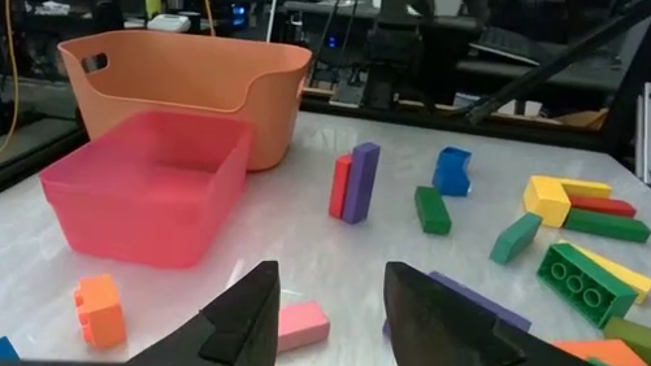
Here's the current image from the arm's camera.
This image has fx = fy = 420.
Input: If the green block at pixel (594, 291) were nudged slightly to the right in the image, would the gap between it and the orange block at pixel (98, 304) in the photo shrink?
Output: No.
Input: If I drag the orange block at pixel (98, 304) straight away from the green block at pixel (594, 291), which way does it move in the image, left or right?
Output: Left.
